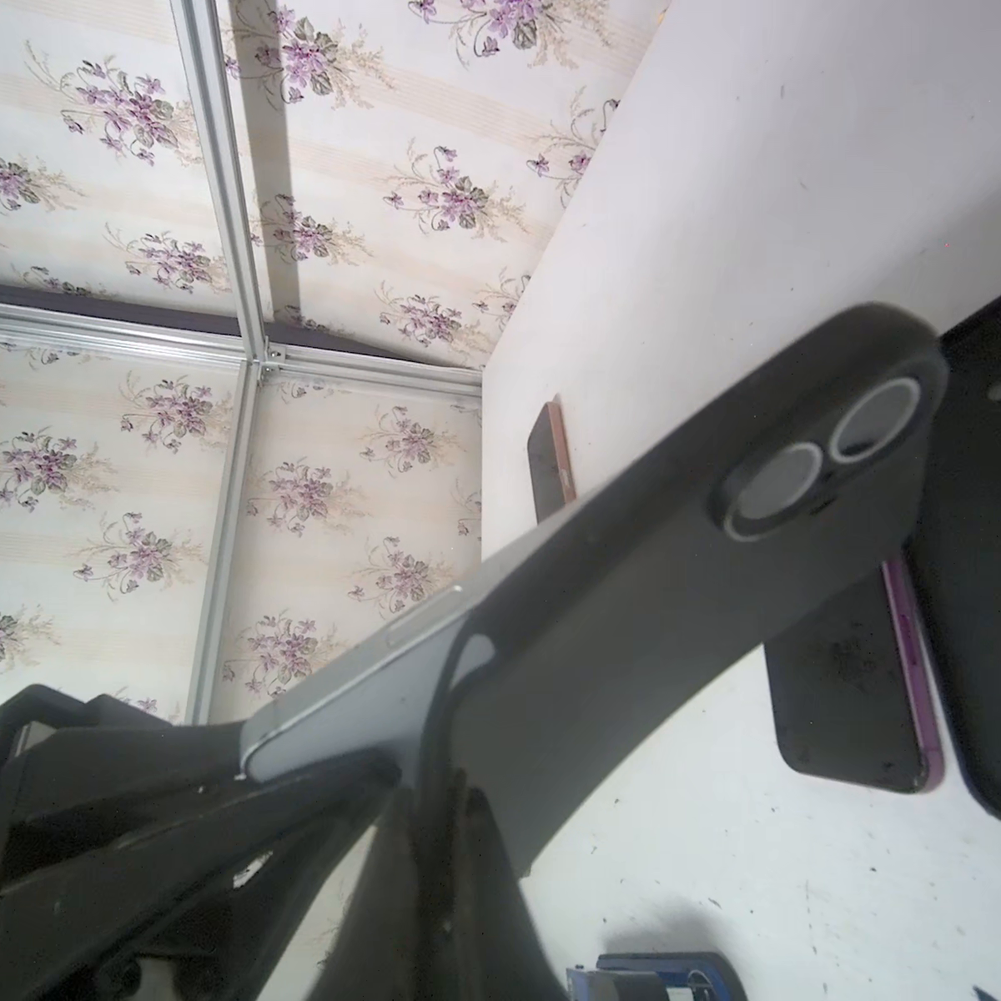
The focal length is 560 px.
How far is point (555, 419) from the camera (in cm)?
58.3
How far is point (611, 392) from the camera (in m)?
0.478
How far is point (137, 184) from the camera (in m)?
0.722
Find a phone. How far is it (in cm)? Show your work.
Location: (850, 693)
Endpoints: (771, 698), (925, 670)
Apparent span = √((925 - 771)² + (698 - 670)²) = 157 px
Actual span ≈ 6.7 cm
Distance = focal length × actual span / apparent span = 560 × 6.7 / 157 = 23.9 cm
